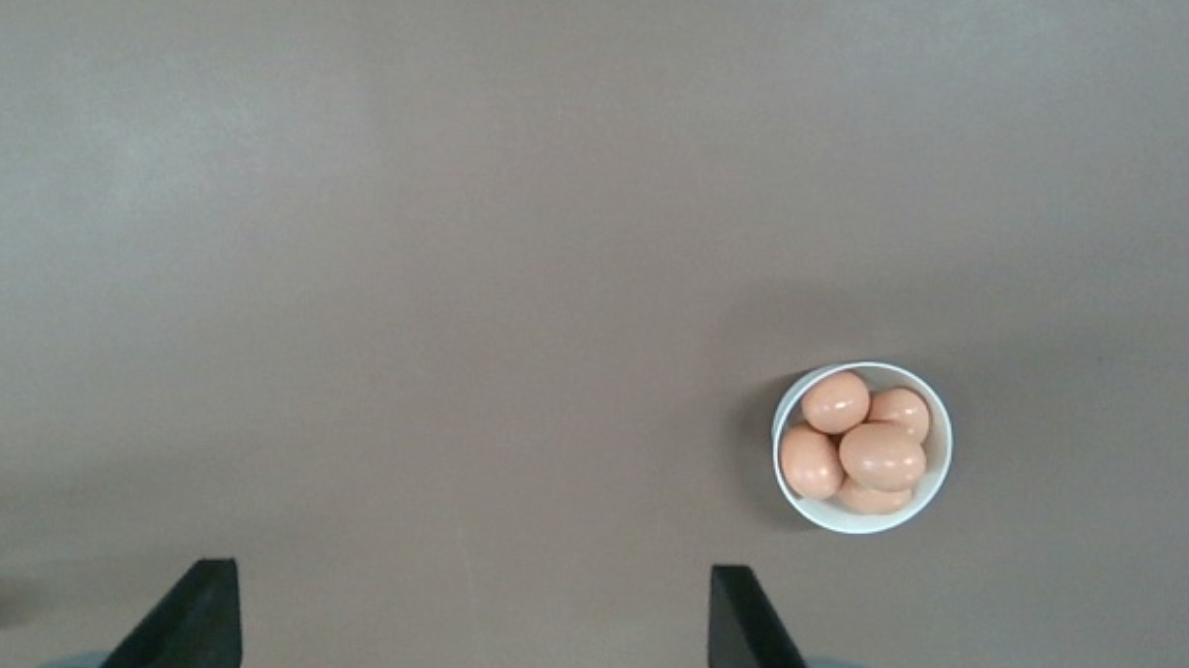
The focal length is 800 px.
Operator: 93 mm: is the tan-orange egg @ x=834, y=406 wider than that?
A) Yes B) No
Robot: B
Operator: So how far is the tan-orange egg @ x=834, y=406 from the bowl @ x=881, y=375?
A) 74 mm B) 49 mm
Robot: B
